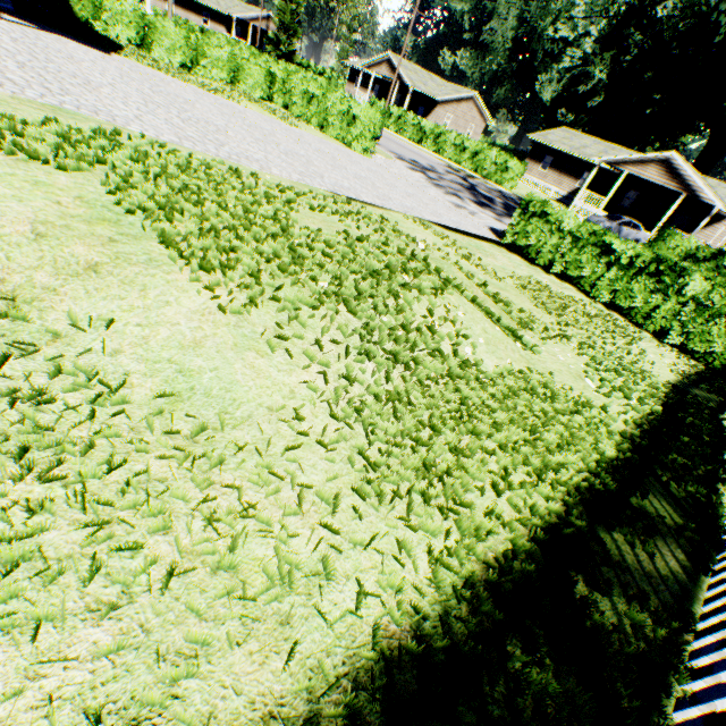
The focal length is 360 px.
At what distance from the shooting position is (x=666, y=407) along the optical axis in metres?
5.77

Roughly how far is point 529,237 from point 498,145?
234ft

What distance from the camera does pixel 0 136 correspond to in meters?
2.98

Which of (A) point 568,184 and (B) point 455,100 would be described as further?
(B) point 455,100

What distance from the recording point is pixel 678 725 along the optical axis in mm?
1672

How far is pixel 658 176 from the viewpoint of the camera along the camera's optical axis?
99.2ft

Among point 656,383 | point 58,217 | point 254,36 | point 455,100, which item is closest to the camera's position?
point 58,217

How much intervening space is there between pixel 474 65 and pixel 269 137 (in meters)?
84.1

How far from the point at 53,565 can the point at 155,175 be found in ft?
11.0

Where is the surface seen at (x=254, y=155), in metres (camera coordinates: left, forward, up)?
(2.35, 7.87, 4.49)

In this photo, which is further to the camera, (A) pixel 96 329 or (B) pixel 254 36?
(B) pixel 254 36

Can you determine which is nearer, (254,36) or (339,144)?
(339,144)

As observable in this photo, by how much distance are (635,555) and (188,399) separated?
125 inches

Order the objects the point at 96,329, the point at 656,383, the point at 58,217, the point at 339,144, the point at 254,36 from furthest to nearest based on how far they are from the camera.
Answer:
the point at 254,36
the point at 339,144
the point at 656,383
the point at 58,217
the point at 96,329

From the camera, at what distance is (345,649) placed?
1486 millimetres

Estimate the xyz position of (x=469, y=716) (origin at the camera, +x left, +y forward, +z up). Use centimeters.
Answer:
(-41, 141, -138)

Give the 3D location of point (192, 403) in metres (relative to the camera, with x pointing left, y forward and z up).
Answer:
(0.99, 2.11, -0.23)

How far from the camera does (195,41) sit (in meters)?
19.8

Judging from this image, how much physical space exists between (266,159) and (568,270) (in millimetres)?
9660

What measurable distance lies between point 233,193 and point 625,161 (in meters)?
40.0

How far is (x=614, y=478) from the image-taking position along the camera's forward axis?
3.11 meters

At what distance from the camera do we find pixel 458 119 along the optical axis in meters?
47.7

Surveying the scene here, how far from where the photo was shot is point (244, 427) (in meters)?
2.13
